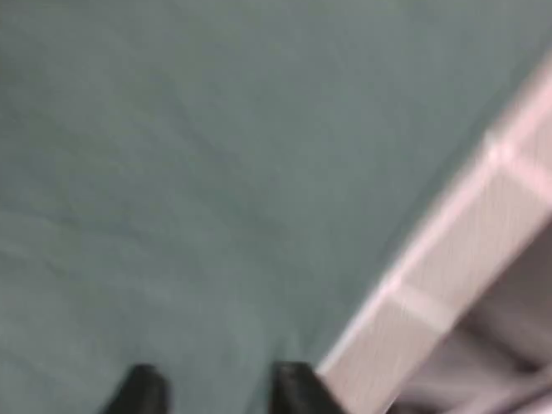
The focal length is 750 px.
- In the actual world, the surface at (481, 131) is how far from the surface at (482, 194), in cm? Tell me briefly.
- The surface at (482, 194) lies at a distance from the surface at (481, 131) of about 1.9cm.
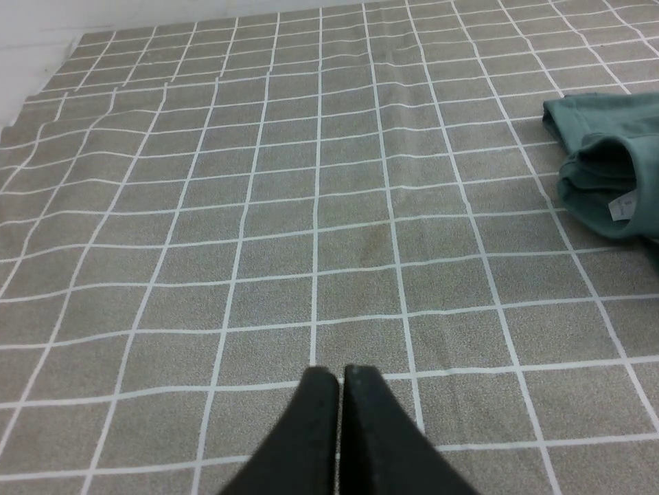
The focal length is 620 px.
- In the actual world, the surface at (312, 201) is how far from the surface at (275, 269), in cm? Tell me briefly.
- The surface at (275, 269) lies at a distance from the surface at (312, 201) of about 7.0cm.
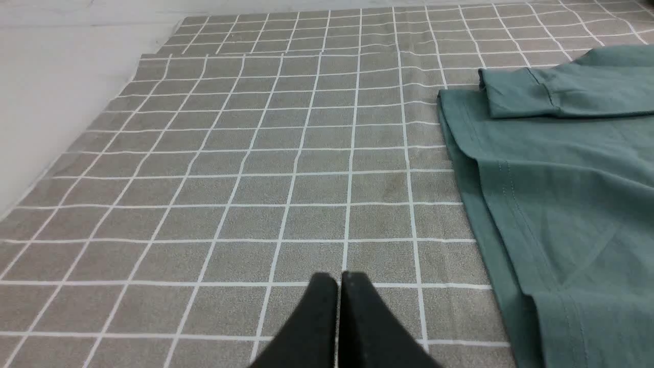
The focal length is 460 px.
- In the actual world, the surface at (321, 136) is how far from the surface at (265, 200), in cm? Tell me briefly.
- The surface at (265, 200) lies at a distance from the surface at (321, 136) of about 10.1cm.
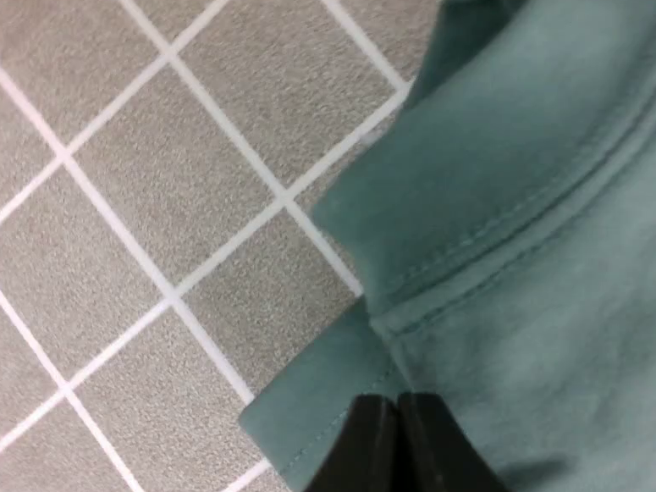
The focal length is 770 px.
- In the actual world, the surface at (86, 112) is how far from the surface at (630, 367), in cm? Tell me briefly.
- The surface at (630, 367) lies at a distance from the surface at (86, 112) of about 13.9cm.
